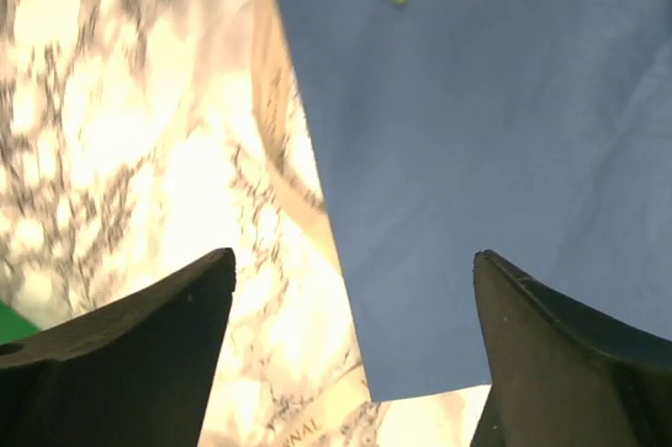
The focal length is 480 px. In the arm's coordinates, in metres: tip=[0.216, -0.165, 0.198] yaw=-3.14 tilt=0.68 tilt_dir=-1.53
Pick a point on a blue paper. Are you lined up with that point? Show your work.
Blue paper: pixel (549, 112)
Where the gripper would land if lowered vertically: (374, 173)
Offset right in the picture: about 0.116 m
Offset up in the picture: about 0.041 m
Picture right, in the arm's axes = (cos(yaw), sin(yaw)) = (cos(-3.14), sin(-3.14)) = (-1.000, -0.002)
Picture up, in the arm's axes = (-sin(yaw), cos(yaw)) = (0.002, -1.000)
Move = offset right * picture right + offset up * picture up = 0.116 * (-1.000, -0.002) + 0.041 * (0.002, -1.000) = (-0.116, -0.041) m
Goal = tip + move = (0.216, -0.165) + (-0.116, -0.041) = (0.100, -0.206) m
Distance to move = sqrt((-0.116)^2 + (-0.041)^2) = 0.123 m
Lined up (within 0.02 m)? 0.123 >= 0.02, so no
